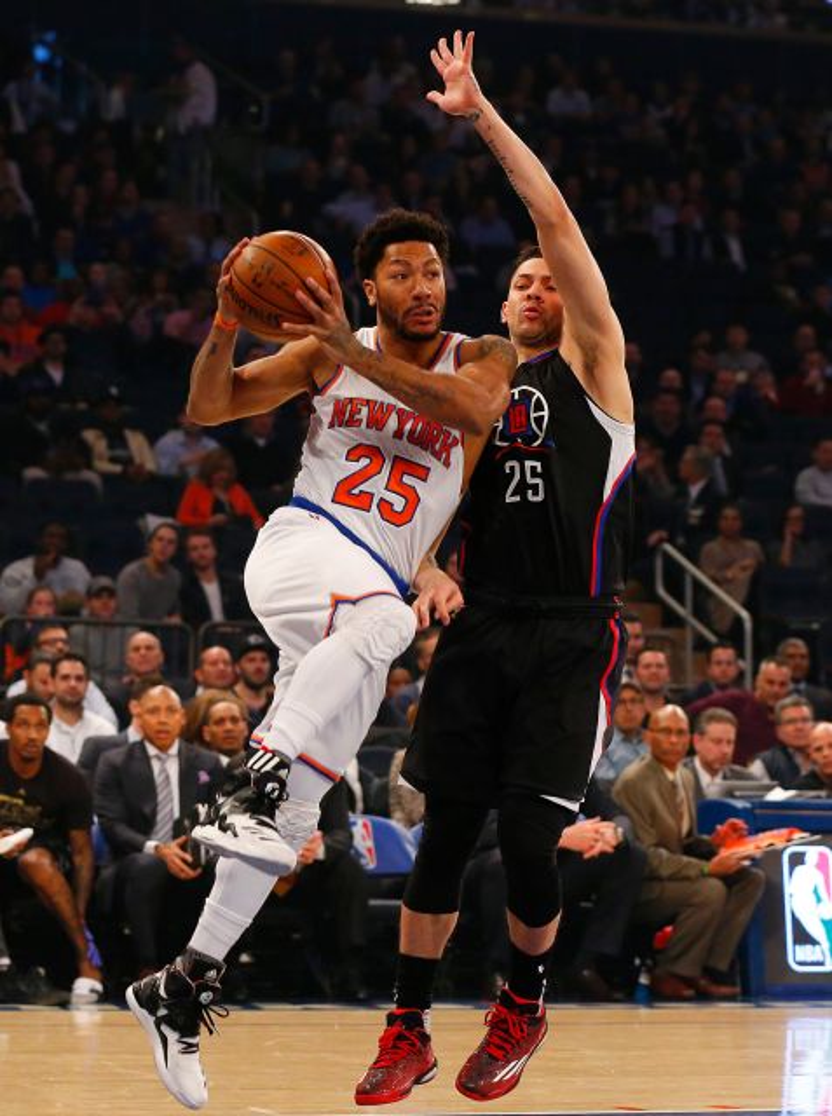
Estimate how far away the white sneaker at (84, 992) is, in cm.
1006.2
